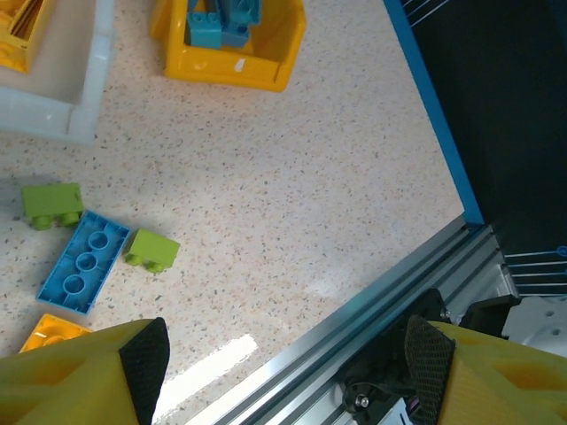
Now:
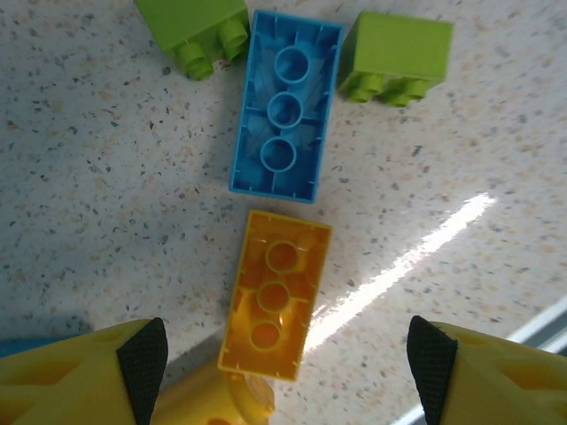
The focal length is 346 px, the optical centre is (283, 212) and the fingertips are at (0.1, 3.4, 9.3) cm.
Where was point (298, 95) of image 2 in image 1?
[97, 255]
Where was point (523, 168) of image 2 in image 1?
[212, 318]
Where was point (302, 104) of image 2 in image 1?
[98, 260]
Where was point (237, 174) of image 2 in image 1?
[44, 290]
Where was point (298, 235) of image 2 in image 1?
[70, 335]
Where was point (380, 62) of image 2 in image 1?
[143, 251]
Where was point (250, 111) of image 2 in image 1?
[65, 256]
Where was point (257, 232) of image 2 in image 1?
[43, 329]
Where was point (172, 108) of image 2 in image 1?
[10, 240]
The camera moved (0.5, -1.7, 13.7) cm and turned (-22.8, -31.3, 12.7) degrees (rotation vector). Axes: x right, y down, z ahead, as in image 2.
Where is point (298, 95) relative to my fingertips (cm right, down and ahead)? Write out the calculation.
Match in image 1: (97, 255)
Lens distortion: small, but the shift is too small to rely on once the turn is undone
Depth by eye ≈ 12.9 cm
Right of the camera = (x − centre x) × depth ÷ focal length = (298 − 283) × 12.9 ÷ 346 = 0.6 cm
Down from the camera = (y − centre y) × depth ÷ focal length = (95 − 212) × 12.9 ÷ 346 = -4.4 cm
Offset = (right, down, depth) − fingertips = (0.6, -4.4, 12.9) − (0.1, 3.4, 9.3) = (0.5, -7.8, 3.6) cm
Is that point where the fingertips would close? no
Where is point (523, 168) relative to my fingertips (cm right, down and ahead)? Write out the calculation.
Match in image 1: (212, 318)
Lens distortion: small
With the camera's turn undone = (212, 318) rotated by (22.8, 31.3, -12.7) degrees = (417, 167)
Shift in x = 417 − 523 = -106 px
Pixels from centre = 417 − 283 = 134 px
Depth = (focal length × move right − pixels from centre × move ahead) ÷ shift = (346 × 0.5 − 134 × 13.7) ÷ (-106) = (173 − 1835.8) ÷ (-106) = -1662.8 ÷ (-106) = 15.7 cm
Right of the camera = (x − centre x) × depth ÷ focal length = (523 − 283) × 15.7 ÷ 346 = 10.9 cm
Down from the camera = (y − centre y) × depth ÷ focal length = (168 − 212) × 15.7 ÷ 346 = -2.0 cm
Offset = (right, down, depth) − fingertips = (10.9, -2.0, 15.7) − (0.1, 3.4, 9.3) = (10.8, -5.4, 6.4) cm
Is that point where the fingertips would close? no
